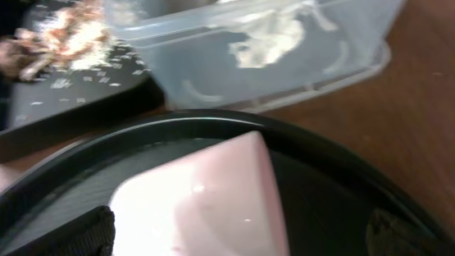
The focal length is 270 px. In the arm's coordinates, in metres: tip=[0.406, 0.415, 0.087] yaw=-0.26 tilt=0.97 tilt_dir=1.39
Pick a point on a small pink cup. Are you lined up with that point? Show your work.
Small pink cup: pixel (200, 214)
Spot straight below the gripper: (248, 235)
Gap right in the image ≈ -0.024 m
Gap up in the image ≈ 0.010 m
Image right, in the arm's axes = (cos(yaw), sin(yaw)) = (cos(-0.26), sin(-0.26)) = (0.966, -0.257)
Image up, in the arm's axes = (-sin(yaw), cos(yaw)) = (0.257, 0.966)
Move = gap right · image right + gap up · image up = -0.024 · (0.966, -0.257) + 0.010 · (0.257, 0.966) = (-0.021, 0.016) m
Goal = tip + move = (0.406, 0.415) + (-0.021, 0.016) = (0.385, 0.431) m
Distance to move = √((-0.021)² + 0.016²) = 0.026 m
Lined up (within 0.02 m)? 0.026 ≥ 0.02, so no
